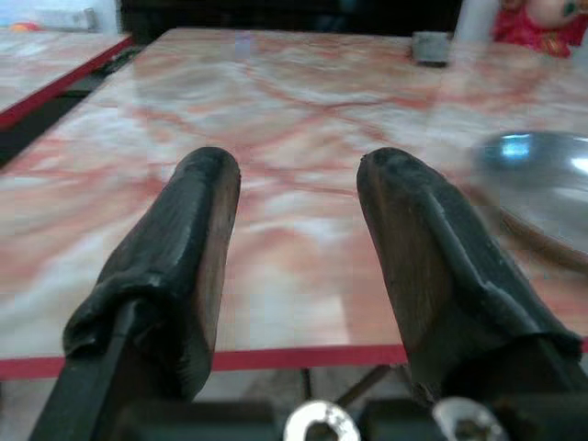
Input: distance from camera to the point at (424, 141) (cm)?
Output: 37.9 centimeters
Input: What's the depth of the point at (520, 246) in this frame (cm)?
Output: 24.1 centimeters
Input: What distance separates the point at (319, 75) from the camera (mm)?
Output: 560 millimeters
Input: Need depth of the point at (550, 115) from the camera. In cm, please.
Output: 47.2 centimeters
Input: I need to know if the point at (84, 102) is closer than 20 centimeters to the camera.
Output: no
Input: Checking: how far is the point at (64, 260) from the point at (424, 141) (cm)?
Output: 32.8 centimeters
